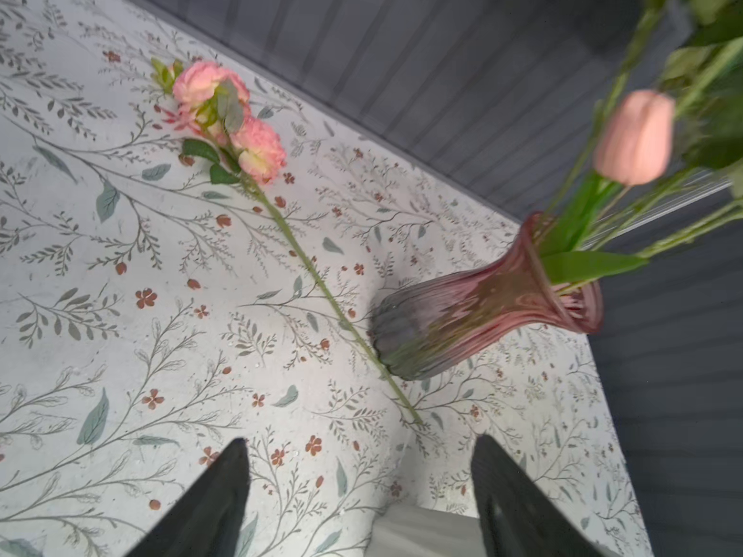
A scan reads the image's pixels row by row starting from the bottom. Which does it reach first, the pink bloom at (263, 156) or the vase?

the vase

With x counting up from the image's left edge, would assigning the vase's x to the pink bloom by mistake give an x that is too small or too large?

too large

In a horizontally mirrored copy of this shot, the pink bloom sits on which side of the vase, right or left?

right

